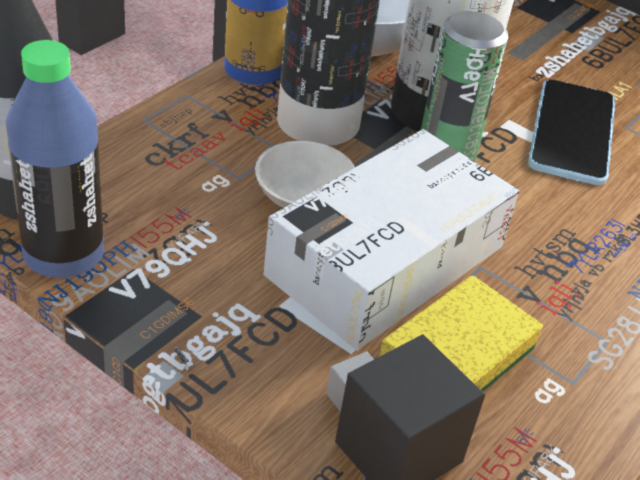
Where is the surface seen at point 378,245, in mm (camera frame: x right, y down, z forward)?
(42, 4, 730)

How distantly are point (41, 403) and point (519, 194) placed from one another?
1.181 metres

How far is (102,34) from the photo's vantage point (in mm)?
2633

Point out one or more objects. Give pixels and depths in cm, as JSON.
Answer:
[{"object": "box", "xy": [387, 236], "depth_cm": 73.8}, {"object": "bottle", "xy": [55, 166], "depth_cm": 68.9}]

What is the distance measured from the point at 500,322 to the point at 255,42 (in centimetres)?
36.6

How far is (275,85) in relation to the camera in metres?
0.972

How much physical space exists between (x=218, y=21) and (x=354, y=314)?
1.729 m

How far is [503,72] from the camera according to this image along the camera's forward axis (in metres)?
1.030

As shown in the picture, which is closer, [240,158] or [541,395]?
[541,395]

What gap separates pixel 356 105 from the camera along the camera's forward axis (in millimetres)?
898

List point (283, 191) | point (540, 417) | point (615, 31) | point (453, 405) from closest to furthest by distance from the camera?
point (453, 405) → point (540, 417) → point (283, 191) → point (615, 31)

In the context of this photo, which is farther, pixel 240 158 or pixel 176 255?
pixel 240 158

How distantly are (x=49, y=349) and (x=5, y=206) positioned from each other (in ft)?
3.800

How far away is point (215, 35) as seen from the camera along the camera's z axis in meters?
2.368

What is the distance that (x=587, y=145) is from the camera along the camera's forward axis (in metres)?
0.938

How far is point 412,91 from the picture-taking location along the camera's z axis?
920mm

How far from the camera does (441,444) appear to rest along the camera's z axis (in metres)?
0.631

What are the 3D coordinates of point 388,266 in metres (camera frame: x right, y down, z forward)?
(0.048, 0.018, 0.715)
